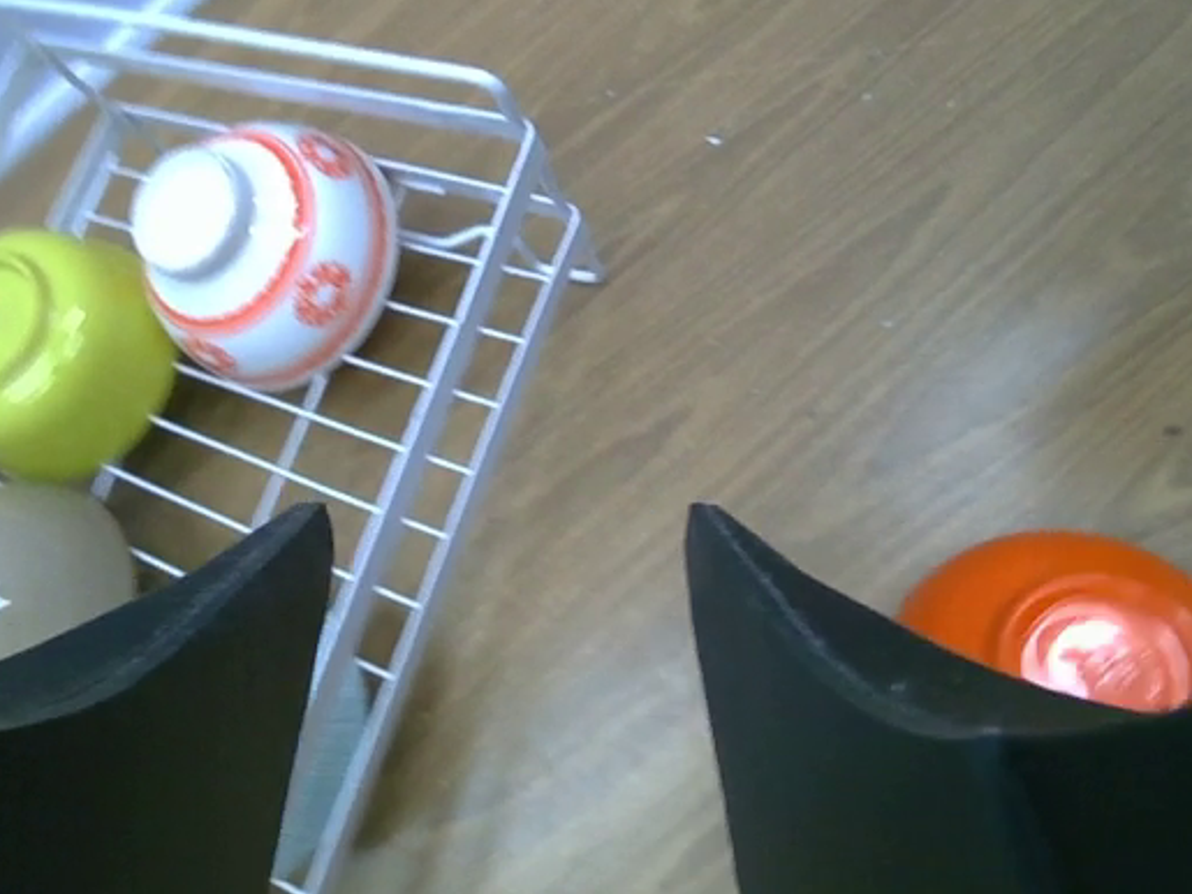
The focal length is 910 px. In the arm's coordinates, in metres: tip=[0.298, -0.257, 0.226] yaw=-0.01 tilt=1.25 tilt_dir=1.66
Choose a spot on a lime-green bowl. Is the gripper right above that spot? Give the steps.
Lime-green bowl: pixel (38, 346)
Going straight down, the gripper lands at: (690, 653)
Gap right in the image ≈ -0.236 m
Gap up in the image ≈ 0.115 m
Image right, in the arm's axes = (cos(yaw), sin(yaw)) = (cos(-0.01), sin(-0.01)) = (1.000, -0.010)
Image up, in the arm's axes = (-sin(yaw), cos(yaw)) = (0.010, 1.000)
Move = gap right × image right + gap up × image up = -0.236 × (1.000, -0.010) + 0.115 × (0.010, 1.000) = (-0.235, 0.117) m
Goal = tip + move = (0.298, -0.257) + (-0.235, 0.117) = (0.063, -0.140) m
Length of the move = √((-0.235)² + 0.117²) = 0.263 m
Lined up (within 0.02 m)? 0.263 ≥ 0.02, so no
